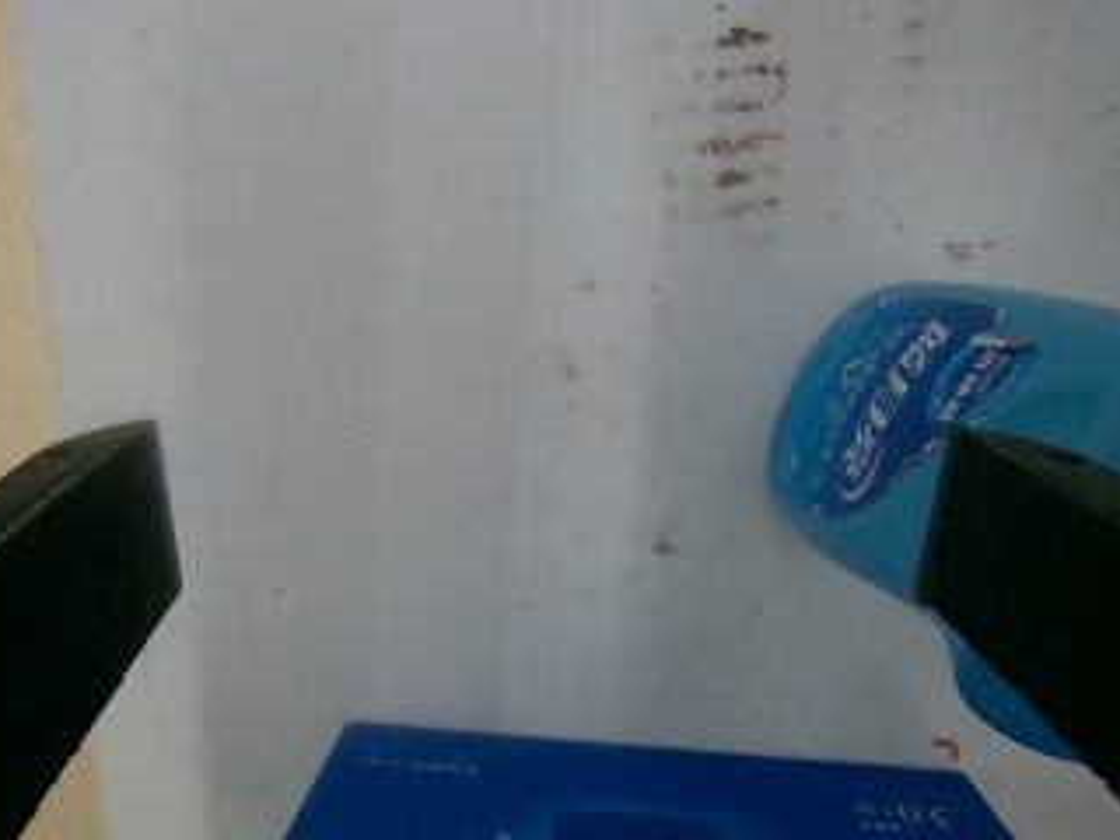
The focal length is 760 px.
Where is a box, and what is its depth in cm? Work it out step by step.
Position in the image: (414, 782)
Edge pixels: (316, 782), (967, 782)
Apparent size = 967 − 316 = 651 px
Real size ≈ 24.4 cm
Distance from the camera = focal length × real size / apparent size = 760 × 24.4 / 651 = 28.5 cm
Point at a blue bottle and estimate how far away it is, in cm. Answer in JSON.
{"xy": [1072, 376], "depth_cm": 13.9}
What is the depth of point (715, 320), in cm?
27.1
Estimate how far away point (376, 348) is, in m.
0.289
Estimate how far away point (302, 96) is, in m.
0.274
